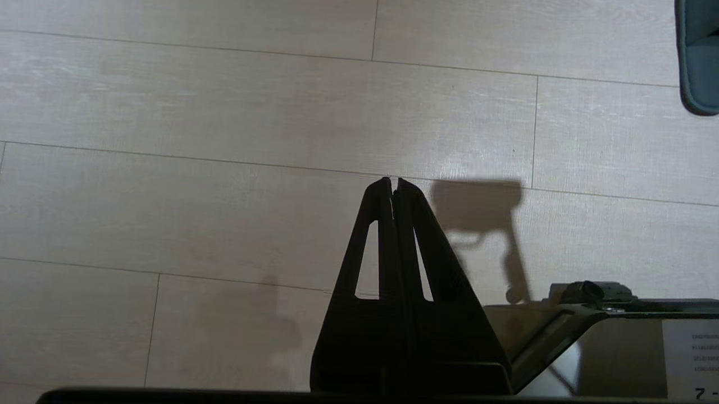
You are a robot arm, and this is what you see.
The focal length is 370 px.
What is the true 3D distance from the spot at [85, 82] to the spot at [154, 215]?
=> Just about 26.5 cm.
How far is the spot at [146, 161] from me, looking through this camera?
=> It's about 61.6 cm away.
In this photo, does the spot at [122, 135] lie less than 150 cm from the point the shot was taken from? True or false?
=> true
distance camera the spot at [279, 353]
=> I'd say 58.8 cm.
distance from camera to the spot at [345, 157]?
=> It's roughly 61.3 cm from the lens.
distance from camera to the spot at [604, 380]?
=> Looks like 34.5 cm.
